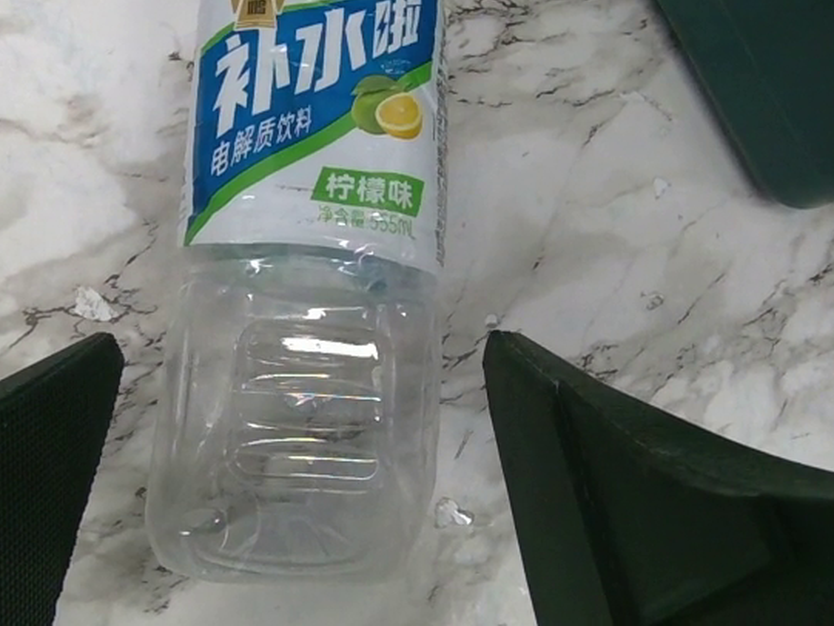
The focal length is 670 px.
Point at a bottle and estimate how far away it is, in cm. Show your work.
Pixel: (287, 383)
Edges: (182, 226), (442, 242)
Size in the image = √((442 - 182)² + (242 - 226)²) = 260 px
Physical size ≈ 5.8 cm
Distance from the camera = focal length × physical size / size in the image = 670 × 5.8 / 260 = 14.9 cm
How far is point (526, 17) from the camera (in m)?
0.238
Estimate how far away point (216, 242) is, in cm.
14.2
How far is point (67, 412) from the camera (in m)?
0.118
